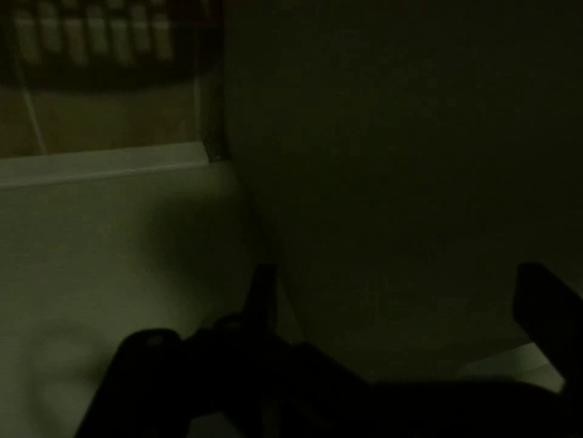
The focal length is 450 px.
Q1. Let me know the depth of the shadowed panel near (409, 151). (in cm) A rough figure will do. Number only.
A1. 35

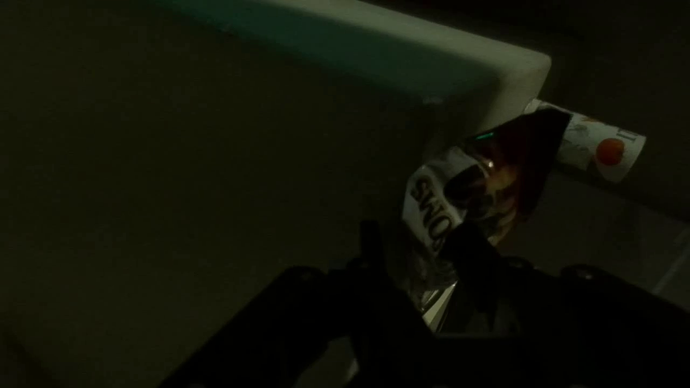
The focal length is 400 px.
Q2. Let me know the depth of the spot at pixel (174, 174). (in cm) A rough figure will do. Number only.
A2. 23

